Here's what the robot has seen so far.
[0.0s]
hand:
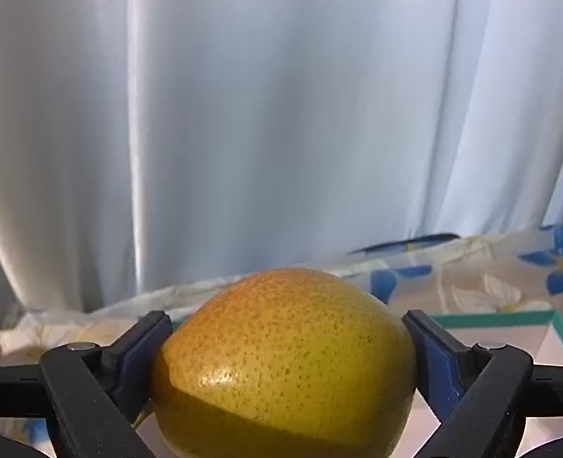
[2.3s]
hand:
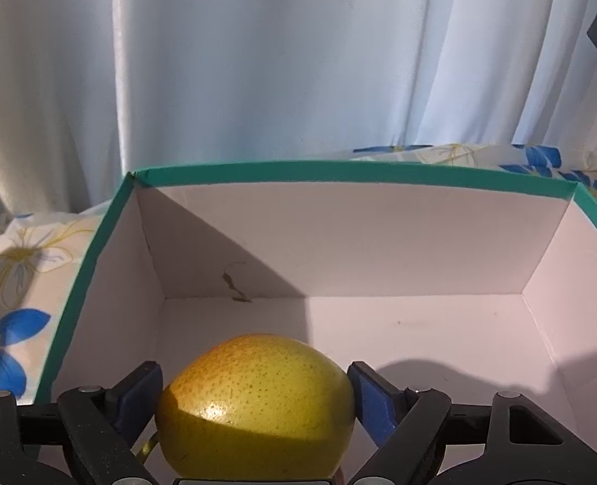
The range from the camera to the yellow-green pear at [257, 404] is 9.9cm.
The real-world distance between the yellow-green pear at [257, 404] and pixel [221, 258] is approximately 16.7cm.
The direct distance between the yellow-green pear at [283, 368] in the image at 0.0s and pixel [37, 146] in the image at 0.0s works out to 38.3cm.
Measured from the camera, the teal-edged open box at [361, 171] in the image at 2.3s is 22.5cm away.
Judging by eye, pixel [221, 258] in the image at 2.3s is 25.9cm from the camera.
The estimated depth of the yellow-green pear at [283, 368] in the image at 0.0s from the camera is 10.2cm.
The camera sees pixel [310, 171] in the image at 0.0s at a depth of 51.4cm.
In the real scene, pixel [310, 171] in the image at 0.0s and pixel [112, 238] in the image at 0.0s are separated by 20.5cm, point to point.
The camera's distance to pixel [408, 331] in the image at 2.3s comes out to 26.9cm.
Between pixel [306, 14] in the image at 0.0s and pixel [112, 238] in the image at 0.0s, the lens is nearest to pixel [306, 14] in the image at 0.0s.
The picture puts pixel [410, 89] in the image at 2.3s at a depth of 43.6cm.
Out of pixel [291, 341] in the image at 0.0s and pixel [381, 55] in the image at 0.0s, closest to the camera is pixel [291, 341] in the image at 0.0s.
